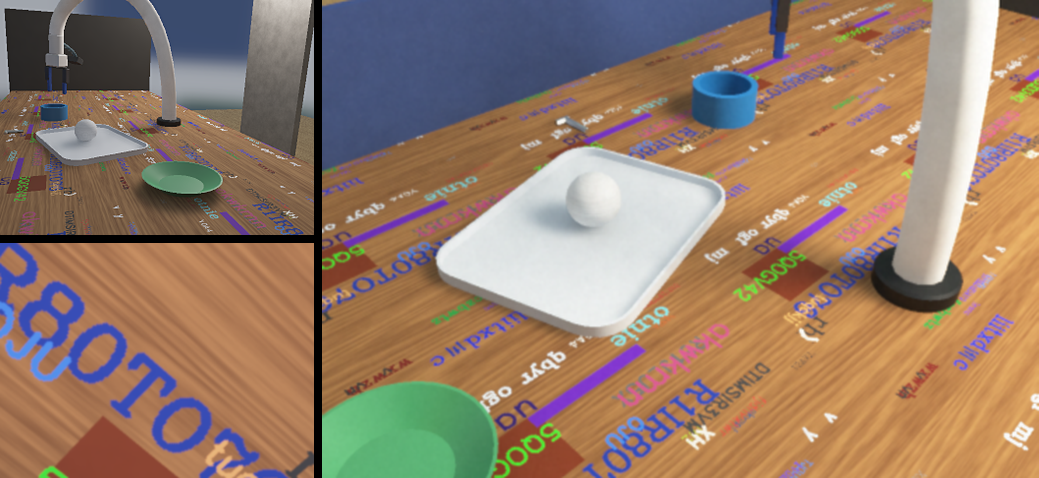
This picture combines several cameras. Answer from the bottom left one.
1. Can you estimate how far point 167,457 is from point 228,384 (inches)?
1.5 inches
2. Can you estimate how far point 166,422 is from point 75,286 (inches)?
2.4 inches
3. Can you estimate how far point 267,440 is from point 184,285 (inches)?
2.7 inches
